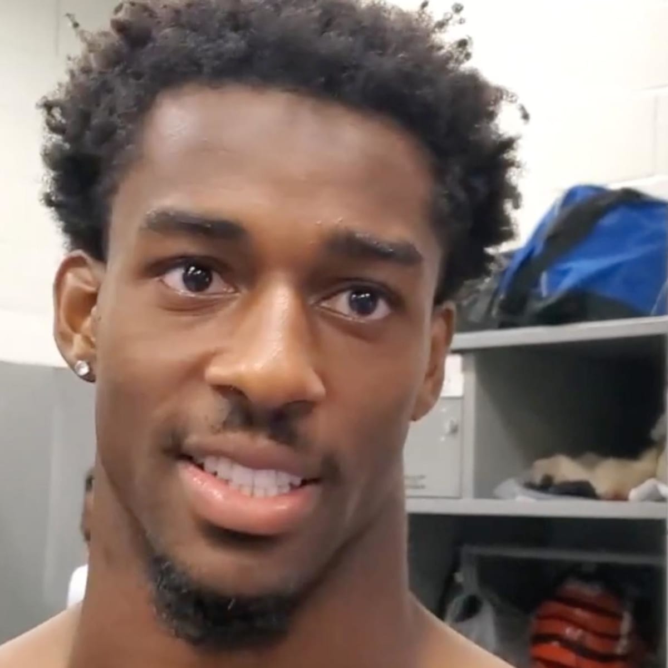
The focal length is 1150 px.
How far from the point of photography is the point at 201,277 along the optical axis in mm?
645

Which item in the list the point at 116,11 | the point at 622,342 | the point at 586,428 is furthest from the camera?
the point at 586,428

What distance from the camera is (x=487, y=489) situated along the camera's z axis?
1696 millimetres

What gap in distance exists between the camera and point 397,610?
0.71 m

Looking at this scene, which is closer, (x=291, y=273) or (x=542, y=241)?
(x=291, y=273)

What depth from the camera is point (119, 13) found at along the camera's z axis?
76cm

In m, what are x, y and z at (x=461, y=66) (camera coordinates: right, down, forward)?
(0.09, -0.18, 0.77)

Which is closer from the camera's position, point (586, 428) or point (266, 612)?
point (266, 612)

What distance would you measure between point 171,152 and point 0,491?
202cm

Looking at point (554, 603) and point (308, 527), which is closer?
point (308, 527)

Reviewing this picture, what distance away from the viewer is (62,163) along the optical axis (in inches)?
30.9

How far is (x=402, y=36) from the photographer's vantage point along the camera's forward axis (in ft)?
2.44

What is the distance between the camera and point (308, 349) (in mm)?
627

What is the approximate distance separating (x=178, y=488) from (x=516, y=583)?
4.91 feet

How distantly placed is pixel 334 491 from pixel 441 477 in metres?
1.10

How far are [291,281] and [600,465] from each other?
111cm

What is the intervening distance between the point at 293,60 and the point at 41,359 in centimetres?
208

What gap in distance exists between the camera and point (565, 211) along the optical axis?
1683 mm

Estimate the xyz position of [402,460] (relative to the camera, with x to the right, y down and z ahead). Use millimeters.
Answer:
(41, 77, 702)

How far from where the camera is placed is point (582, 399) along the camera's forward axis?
1.86 m

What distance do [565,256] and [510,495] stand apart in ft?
1.15

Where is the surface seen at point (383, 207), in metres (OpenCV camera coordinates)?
(0.03, -0.07, 0.66)

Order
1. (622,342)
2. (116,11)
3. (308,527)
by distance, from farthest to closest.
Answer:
(622,342) → (116,11) → (308,527)
